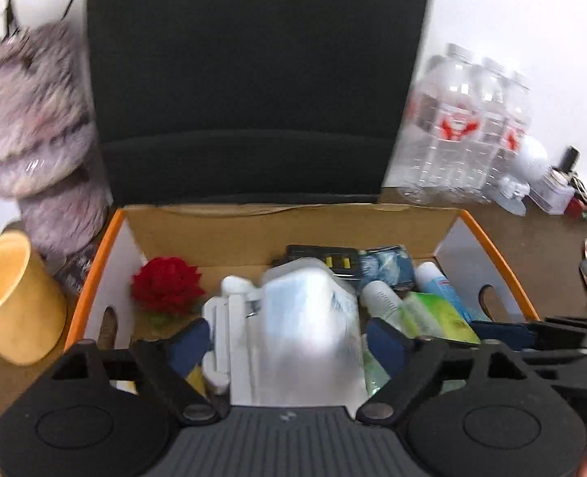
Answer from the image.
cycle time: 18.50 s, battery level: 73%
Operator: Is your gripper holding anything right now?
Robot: I can't tell for sure, but a white object sits between my black fingers.
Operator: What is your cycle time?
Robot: 18.50 s
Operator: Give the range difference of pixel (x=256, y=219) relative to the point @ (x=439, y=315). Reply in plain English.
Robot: Roughly 6.2 centimeters farther from the camera.
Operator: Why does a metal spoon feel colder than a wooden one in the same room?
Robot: Metal conducts heat away from your hand faster than wood does, so it feels colder even at the same temperature.
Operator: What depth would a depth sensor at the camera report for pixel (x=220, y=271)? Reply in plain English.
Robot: That's 27.6 centimeters.
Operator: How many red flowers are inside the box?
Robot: One
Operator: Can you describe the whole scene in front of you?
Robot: An open box with orange edges sits on a brown surface, holding a mix of items including a red flower, a white object in the middle and some bottles or tubes. Behind it is a large black panel, with clear plastic bottles to the right and a lumpy purple-grey object to the left. Black gripper parts show at the bottom of the view.
